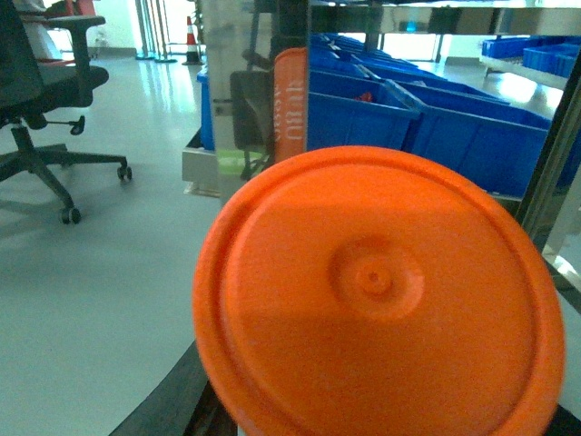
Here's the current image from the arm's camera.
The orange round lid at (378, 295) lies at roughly 69 millimeters from the camera.
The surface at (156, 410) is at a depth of 63 millimeters.
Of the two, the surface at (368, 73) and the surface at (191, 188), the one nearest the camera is the surface at (191, 188).
